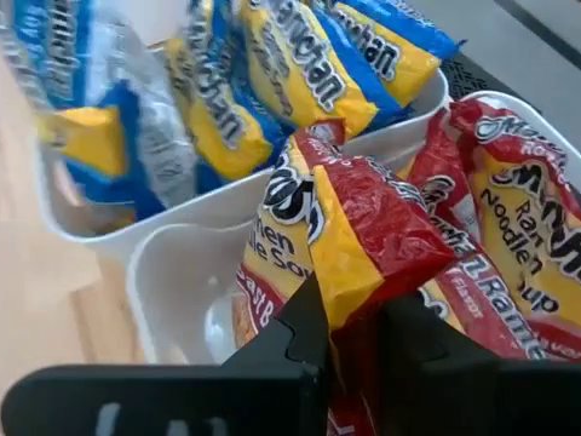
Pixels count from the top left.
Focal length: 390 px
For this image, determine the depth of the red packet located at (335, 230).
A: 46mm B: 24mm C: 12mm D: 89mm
D: 89mm
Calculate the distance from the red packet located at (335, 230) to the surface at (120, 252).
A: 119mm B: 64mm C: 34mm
A: 119mm
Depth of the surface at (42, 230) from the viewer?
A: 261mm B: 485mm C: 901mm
A: 261mm
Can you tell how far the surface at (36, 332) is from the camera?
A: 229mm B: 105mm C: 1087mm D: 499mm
A: 229mm
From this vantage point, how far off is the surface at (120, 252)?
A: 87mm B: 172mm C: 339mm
B: 172mm
